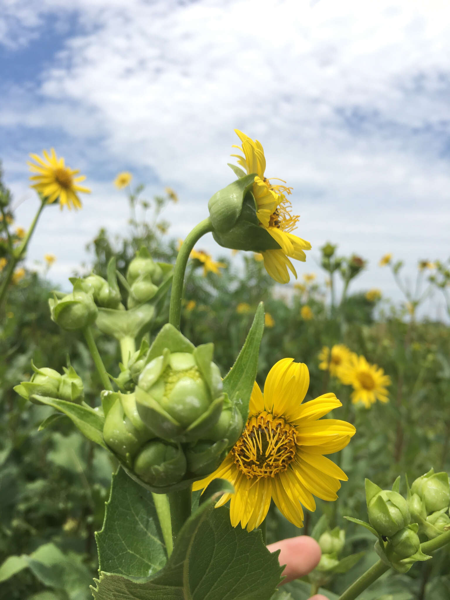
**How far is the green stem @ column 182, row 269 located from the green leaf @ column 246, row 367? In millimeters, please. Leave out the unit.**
43

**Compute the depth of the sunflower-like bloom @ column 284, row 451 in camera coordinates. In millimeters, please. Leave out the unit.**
222

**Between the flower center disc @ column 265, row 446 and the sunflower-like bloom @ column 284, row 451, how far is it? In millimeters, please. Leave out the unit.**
7

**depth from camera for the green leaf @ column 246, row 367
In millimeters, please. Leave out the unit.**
177

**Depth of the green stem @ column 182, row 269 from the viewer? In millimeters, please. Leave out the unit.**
201

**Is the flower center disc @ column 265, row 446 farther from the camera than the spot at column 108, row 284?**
nope

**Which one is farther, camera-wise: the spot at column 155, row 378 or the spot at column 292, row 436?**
spot at column 292, row 436

